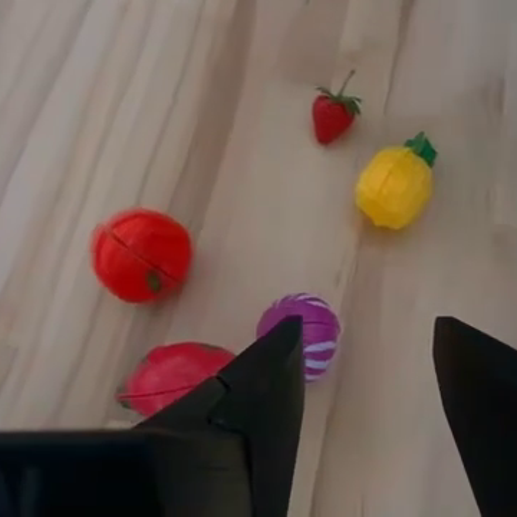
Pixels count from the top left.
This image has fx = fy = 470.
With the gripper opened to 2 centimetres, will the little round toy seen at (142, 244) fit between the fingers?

nope

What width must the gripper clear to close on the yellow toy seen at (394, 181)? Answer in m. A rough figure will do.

0.05

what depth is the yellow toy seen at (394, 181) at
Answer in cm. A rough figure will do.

30

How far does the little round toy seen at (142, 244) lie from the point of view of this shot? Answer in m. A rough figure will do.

0.27

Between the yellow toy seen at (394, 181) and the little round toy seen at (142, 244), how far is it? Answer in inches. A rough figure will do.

6

